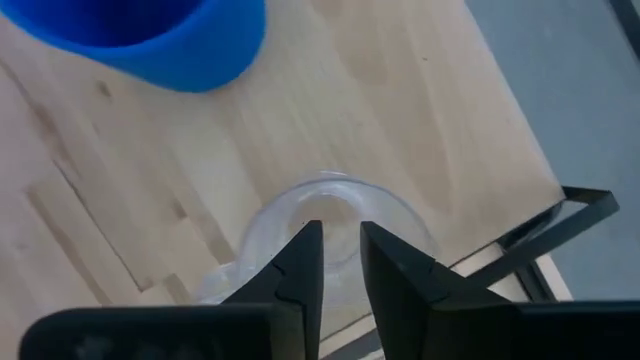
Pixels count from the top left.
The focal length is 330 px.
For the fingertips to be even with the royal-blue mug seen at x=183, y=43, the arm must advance 2.2 cm.
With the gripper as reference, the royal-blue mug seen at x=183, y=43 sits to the left.
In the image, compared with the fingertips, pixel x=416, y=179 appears higher.
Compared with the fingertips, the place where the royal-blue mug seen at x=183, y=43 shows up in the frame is higher.
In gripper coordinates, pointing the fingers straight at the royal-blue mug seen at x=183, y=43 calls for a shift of 5.6 cm left and 6.0 cm up.
